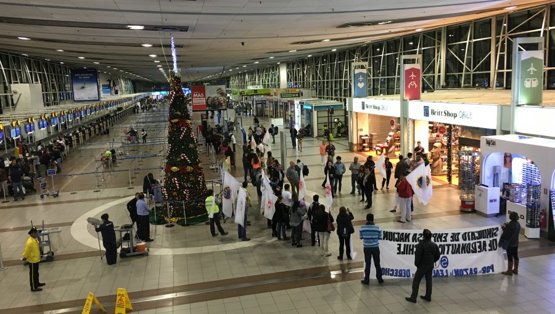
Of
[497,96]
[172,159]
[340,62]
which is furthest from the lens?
[340,62]

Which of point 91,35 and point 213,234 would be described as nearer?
point 213,234

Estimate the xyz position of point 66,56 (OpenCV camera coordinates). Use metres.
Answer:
(-14.89, -7.09, 31.00)

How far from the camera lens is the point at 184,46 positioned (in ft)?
79.5

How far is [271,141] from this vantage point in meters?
30.8

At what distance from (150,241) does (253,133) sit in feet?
46.0

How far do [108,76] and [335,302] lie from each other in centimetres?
6636

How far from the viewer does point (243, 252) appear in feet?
33.6

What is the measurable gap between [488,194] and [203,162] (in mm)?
15287

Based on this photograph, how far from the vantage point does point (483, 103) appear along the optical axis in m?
13.7

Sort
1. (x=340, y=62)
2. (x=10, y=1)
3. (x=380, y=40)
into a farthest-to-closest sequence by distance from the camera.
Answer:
(x=340, y=62), (x=380, y=40), (x=10, y=1)

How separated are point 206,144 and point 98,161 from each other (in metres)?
6.56

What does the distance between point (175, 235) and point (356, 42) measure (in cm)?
2103

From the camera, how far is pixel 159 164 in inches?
928

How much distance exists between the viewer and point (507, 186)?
11.8 m

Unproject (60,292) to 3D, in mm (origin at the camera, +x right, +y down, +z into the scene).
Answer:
(-4239, 2639, 8547)

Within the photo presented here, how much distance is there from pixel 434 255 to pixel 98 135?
40.1 meters

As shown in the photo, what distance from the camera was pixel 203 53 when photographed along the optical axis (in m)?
30.5

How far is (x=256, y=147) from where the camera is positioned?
2139cm

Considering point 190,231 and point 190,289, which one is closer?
point 190,289

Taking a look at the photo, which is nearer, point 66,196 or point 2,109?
point 66,196

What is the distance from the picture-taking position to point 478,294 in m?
7.53

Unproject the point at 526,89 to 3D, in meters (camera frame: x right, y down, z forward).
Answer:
(6.75, -1.83, 11.87)
